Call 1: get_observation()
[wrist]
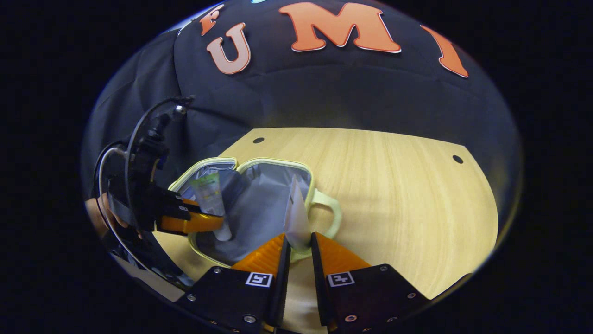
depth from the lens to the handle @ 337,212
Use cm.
26.3 cm
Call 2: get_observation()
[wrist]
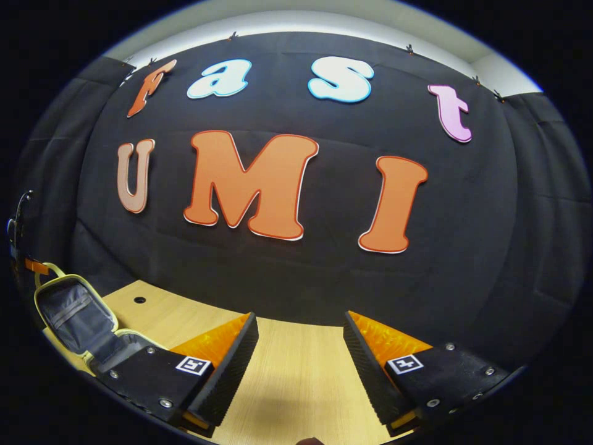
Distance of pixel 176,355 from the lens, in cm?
6.3 cm
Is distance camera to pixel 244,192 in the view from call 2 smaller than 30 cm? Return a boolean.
false
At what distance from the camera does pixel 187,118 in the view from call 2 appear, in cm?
46.9 cm
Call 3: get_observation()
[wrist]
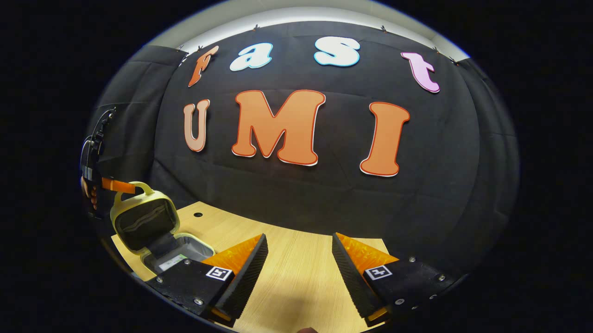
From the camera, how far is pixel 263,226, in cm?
65.6 cm
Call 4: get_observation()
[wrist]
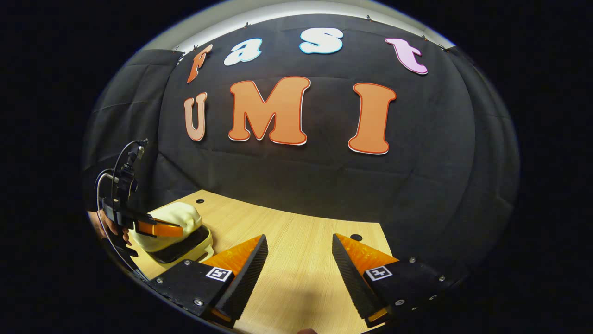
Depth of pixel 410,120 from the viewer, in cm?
40.9 cm
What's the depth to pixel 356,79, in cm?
41.0 cm
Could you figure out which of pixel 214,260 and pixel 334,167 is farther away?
pixel 334,167
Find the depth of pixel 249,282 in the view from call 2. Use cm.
57.5 cm
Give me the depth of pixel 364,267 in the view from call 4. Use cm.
7.9 cm
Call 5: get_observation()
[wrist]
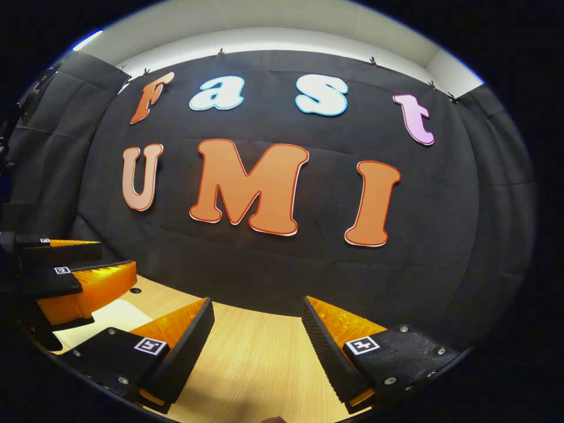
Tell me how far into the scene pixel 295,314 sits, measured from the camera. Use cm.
60.1 cm
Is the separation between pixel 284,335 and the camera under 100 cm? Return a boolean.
true
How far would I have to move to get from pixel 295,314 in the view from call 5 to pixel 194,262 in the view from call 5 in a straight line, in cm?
43.6 cm
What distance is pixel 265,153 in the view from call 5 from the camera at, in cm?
54.9 cm
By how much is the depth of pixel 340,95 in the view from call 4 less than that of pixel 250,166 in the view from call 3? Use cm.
14.1 cm
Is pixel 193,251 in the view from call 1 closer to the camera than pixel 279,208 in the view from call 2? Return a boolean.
true
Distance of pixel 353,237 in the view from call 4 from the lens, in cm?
52.5 cm
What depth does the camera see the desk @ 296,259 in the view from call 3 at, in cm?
46.6 cm
